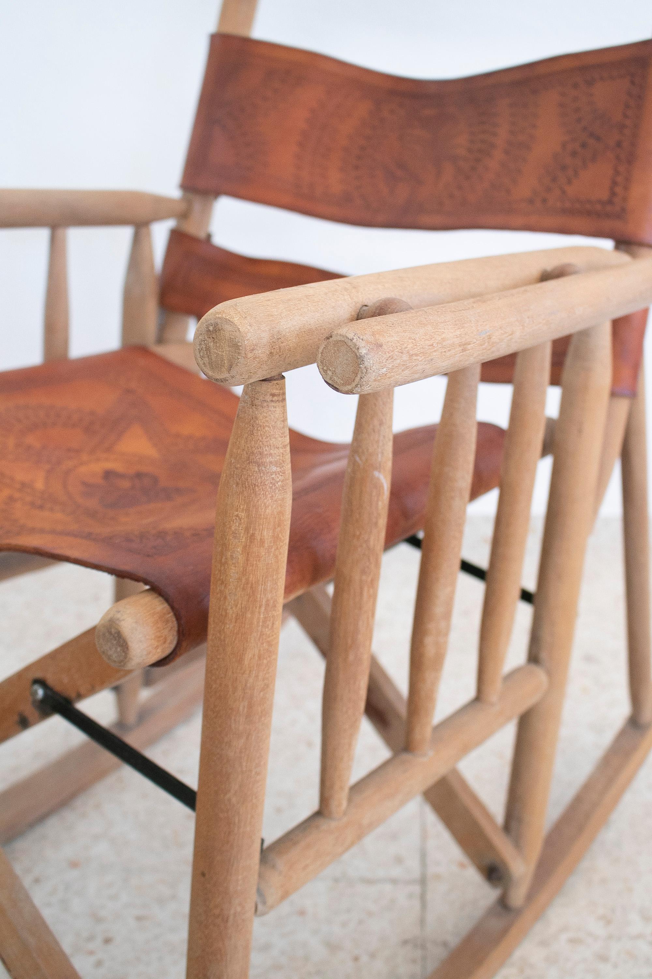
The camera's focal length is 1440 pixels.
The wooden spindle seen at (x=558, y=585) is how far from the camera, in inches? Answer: 50.2 in
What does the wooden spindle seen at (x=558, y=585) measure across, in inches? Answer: 1.4 in
